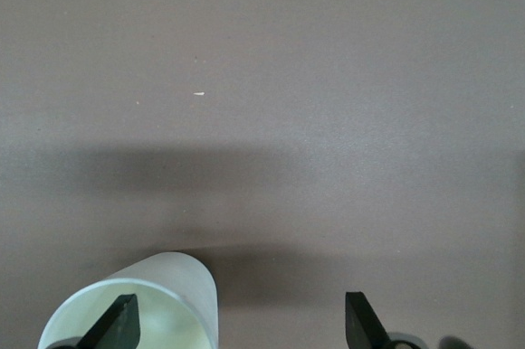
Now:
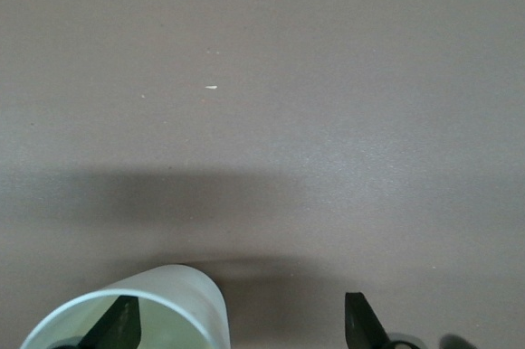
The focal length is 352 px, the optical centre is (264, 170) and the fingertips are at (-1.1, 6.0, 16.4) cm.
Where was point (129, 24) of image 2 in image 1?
[123, 36]
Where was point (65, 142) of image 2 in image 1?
[69, 145]
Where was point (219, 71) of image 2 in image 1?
[206, 79]
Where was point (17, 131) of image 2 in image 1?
[26, 136]
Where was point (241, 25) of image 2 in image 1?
[226, 35]
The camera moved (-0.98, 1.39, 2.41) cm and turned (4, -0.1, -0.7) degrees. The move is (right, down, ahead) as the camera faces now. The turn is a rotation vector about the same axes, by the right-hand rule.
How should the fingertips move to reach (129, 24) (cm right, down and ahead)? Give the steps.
Same point in image 1: (123, 36)
Lens distortion: small
Without the rotation = (123, 36) rotated by (-4, 0.1, 0.7) degrees = (129, 62)
Shift in y = 62 − 24 = 38 px
Pixels from centre = 62 − 170 = -108 px
Depth = (focal length × move down − pixels from centre × move ahead) ÷ shift = (352 × 1.39 − (-108) × 2.41) ÷ 38 = (489.28 − (-260.28)) ÷ 38 = 749.56 ÷ 38 = 19.7 cm
Right of the camera = (x − centre x) × depth ÷ focal length = (129 − 264) × 19.7 ÷ 352 = -7.6 cm
Down from the camera = (y − centre y) × depth ÷ focal length = (24 − 170) × 19.7 ÷ 352 = -8.2 cm
From the fingertips = (right, down, depth) − fingertips = (-7.6, -8.2, 19.7) − (-1.1, 6.0, 16.4) = (-6.5, -14.2, 3.3) cm
Between the fingers? no
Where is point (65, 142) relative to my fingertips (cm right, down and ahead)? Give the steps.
Same point in image 1: (69, 145)
Lens distortion: small
Without the rotation = (69, 145) rotated by (-4, 0.1, 0.7) degrees = (71, 167)
Shift in y = 167 − 142 = 25 px
Pixels from centre = 167 − 170 = -3 px
Depth = (focal length × move down − pixels from centre × move ahead) ÷ shift = (352 × 1.39 − (-3) × 2.41) ÷ 25 = (489.28 − (-7.23)) ÷ 25 = 496.51 ÷ 25 = 19.9 cm
Right of the camera = (x − centre x) × depth ÷ focal length = (65 − 264) × 19.9 ÷ 352 = -11.3 cm
Down from the camera = (y − centre y) × depth ÷ focal length = (142 − 170) × 19.9 ÷ 352 = -1.6 cm
From the fingertips = (right, down, depth) − fingertips = (-11.3, -1.6, 19.9) − (-1.1, 6.0, 16.4) = (-10.2, -7.6, 3.5) cm
Between the fingers? no
